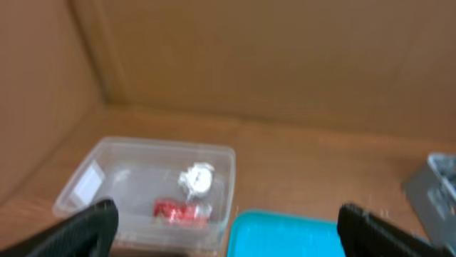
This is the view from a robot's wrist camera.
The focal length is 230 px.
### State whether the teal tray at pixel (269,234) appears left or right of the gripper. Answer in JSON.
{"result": "right"}

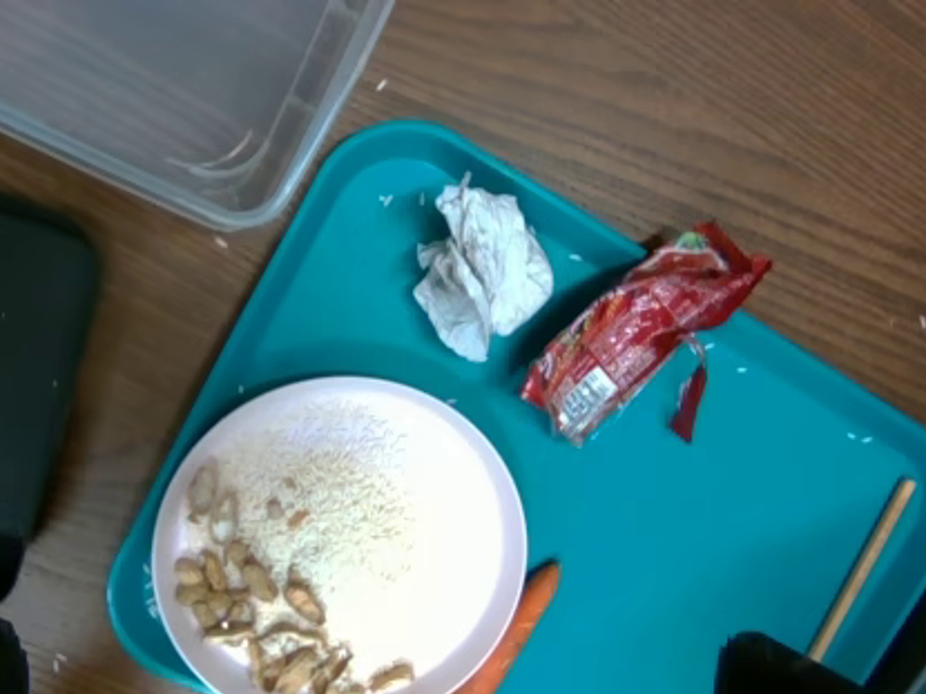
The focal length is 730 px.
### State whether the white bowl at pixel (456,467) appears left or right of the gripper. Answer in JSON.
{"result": "right"}

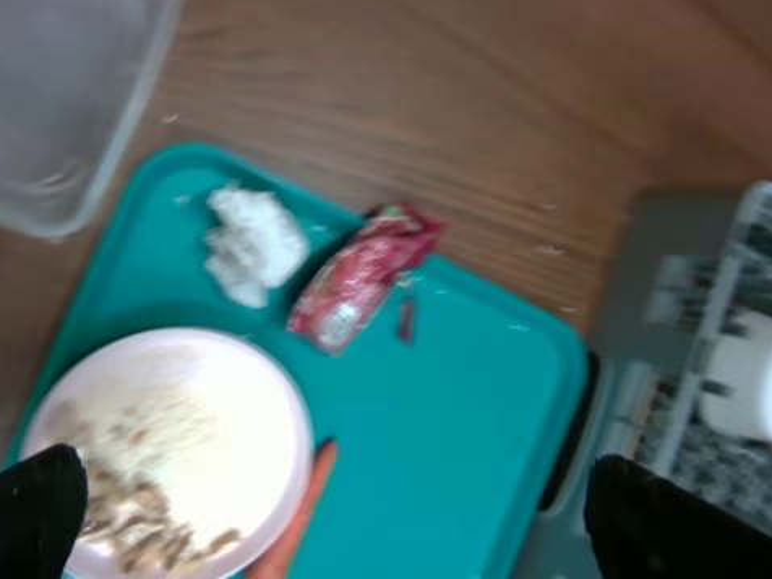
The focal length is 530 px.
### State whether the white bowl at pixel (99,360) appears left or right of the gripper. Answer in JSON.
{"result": "left"}

